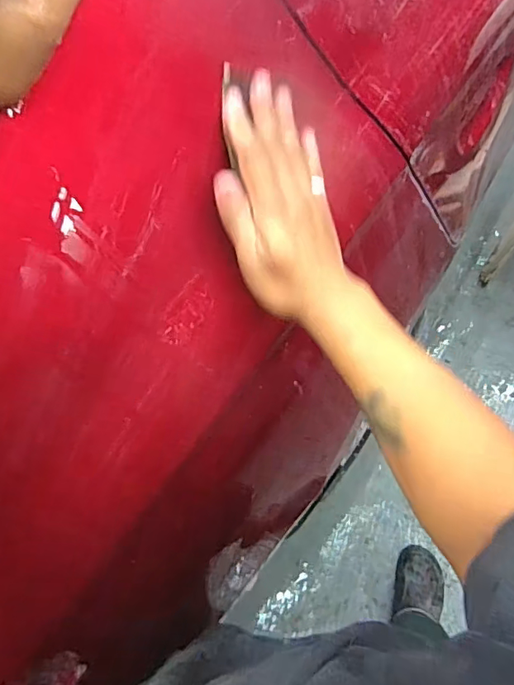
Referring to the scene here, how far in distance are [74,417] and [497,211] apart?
163.9cm

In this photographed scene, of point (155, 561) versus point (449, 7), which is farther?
point (155, 561)

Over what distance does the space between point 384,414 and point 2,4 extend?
32.0 centimetres

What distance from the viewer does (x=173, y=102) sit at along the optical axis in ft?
2.041

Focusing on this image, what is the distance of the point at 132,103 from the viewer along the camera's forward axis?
60.0 centimetres

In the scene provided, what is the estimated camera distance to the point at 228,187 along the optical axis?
14.89 inches

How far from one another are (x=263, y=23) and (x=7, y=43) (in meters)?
0.489

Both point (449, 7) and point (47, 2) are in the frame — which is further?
point (449, 7)

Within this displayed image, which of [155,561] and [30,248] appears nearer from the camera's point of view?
[30,248]

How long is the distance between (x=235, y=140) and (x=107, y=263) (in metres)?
0.133

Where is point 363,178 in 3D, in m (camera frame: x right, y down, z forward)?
(0.110, -0.166, 0.490)

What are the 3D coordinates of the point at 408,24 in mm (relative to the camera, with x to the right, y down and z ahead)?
(158, -326, 486)

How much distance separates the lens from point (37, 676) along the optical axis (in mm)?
462

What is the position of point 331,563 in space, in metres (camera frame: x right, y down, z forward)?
(0.206, 0.572, 1.304)

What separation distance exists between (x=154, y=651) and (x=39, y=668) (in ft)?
0.698

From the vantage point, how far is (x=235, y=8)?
2.097 feet

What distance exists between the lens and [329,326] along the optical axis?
38.4 centimetres

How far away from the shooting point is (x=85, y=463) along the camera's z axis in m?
0.408

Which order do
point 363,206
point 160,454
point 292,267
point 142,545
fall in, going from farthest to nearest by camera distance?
point 142,545 > point 363,206 > point 160,454 > point 292,267

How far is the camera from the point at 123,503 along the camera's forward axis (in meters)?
0.441

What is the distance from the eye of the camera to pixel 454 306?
58.71 inches

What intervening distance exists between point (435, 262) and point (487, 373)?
0.631m

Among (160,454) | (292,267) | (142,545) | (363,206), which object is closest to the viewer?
(292,267)
